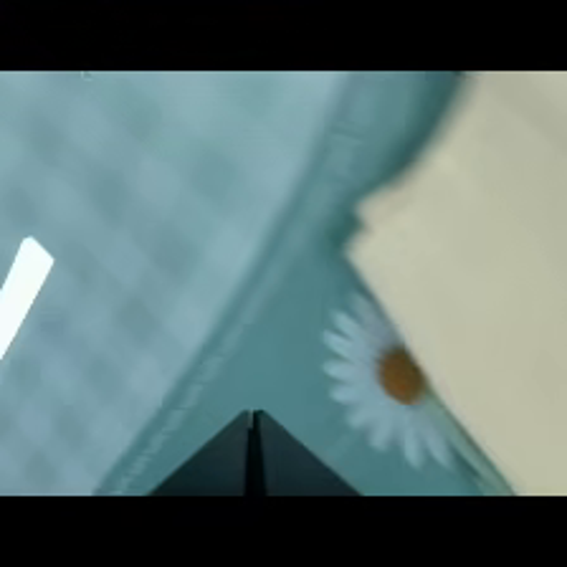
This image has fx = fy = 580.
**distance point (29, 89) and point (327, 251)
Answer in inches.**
Estimated: 12.2in.

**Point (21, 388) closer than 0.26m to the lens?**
No.

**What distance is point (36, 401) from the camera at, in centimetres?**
61.5cm from the camera.

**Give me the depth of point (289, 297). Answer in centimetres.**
Maybe 46.4cm.

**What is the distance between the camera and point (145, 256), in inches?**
Approximately 20.4in.

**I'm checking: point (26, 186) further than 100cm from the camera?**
No.

